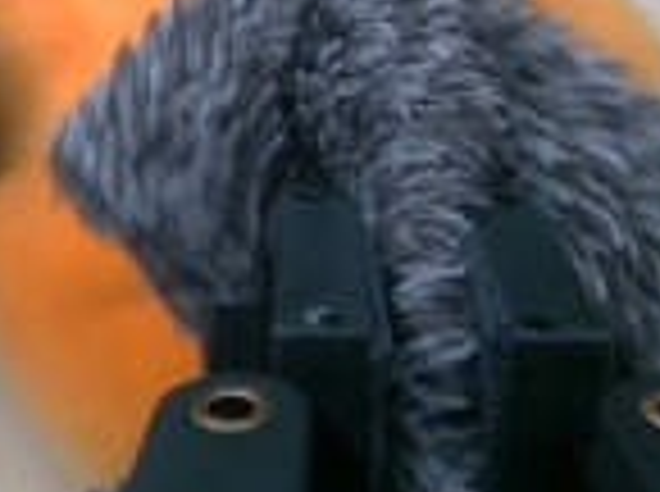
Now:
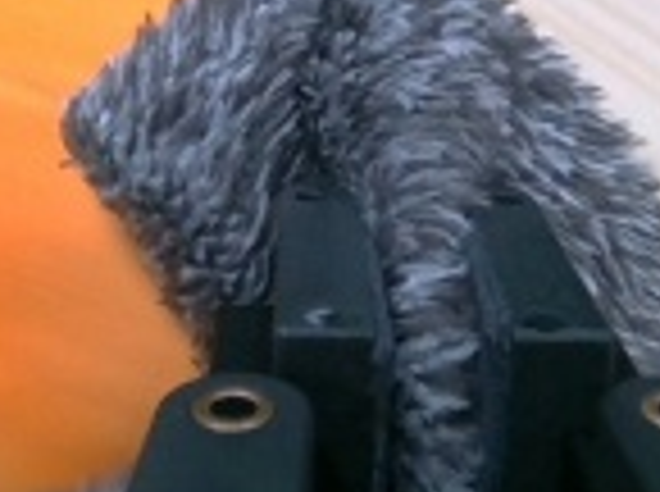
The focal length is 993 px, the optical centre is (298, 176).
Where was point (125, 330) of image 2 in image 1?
hidden
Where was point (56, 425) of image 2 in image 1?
out of view
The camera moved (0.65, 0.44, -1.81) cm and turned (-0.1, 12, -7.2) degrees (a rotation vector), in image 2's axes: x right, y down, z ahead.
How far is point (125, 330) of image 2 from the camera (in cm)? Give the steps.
Same point in image 1: hidden, so can't triangulate
Depth by eye ~ 11.9 cm
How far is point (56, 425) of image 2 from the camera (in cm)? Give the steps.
Same point in image 1: out of view, so can't triangulate
Depth by eye ~ 11.8 cm
